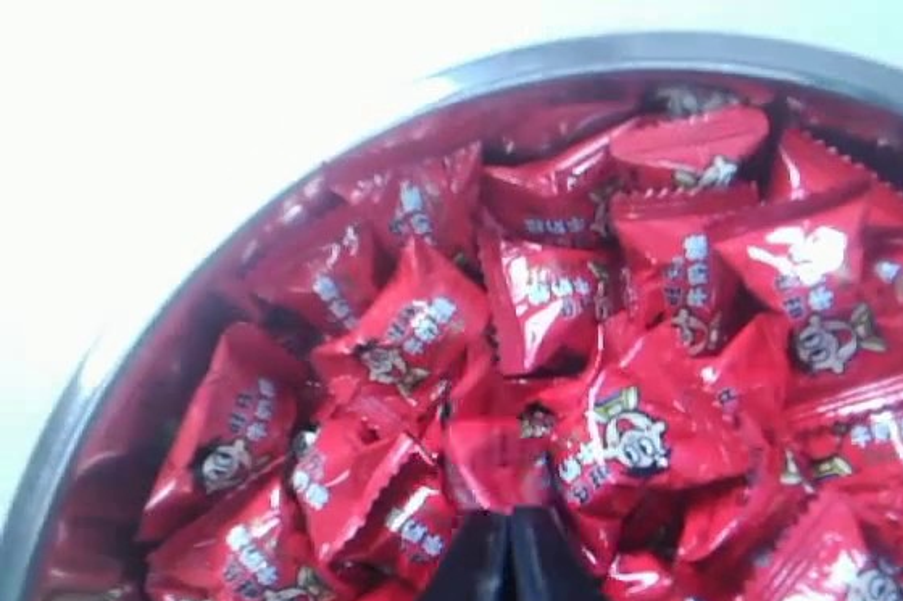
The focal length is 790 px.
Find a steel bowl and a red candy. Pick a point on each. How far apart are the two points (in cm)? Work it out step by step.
Steel bowl: pixel (66, 540), depth ~ 15.6 cm
Red candy: pixel (697, 152), depth ~ 15.5 cm
Gap across the image ~ 14.4 cm
Depth gap = 15.6 - 15.5 = 0.1 cm
Total distance = sqrt(gap across the image**2 + depth gap**2) = sqrt(14.4**2 + 0.1**2) = 14.4 cm
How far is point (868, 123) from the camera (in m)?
0.151
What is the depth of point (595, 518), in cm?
14.3
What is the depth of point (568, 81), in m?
0.158
